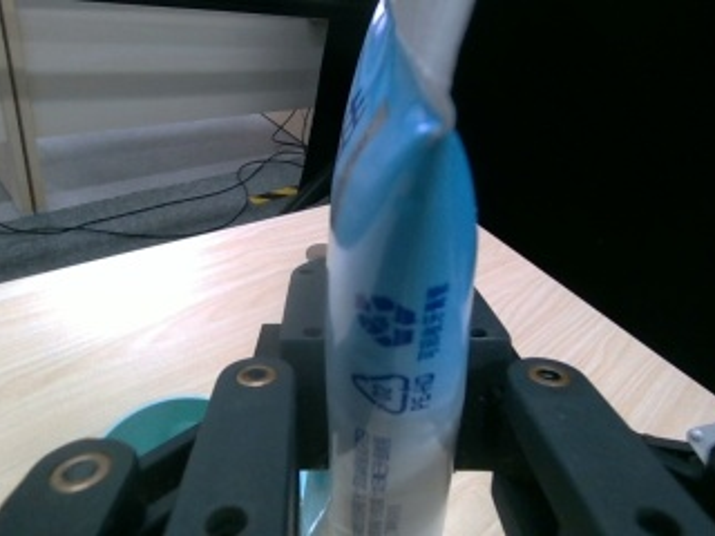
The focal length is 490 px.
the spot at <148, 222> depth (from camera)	5.1 ft
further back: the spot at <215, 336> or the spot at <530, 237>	the spot at <530, 237>
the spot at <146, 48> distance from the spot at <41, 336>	4.2 ft
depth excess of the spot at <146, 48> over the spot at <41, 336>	3.3 ft
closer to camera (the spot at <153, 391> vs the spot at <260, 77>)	the spot at <153, 391>
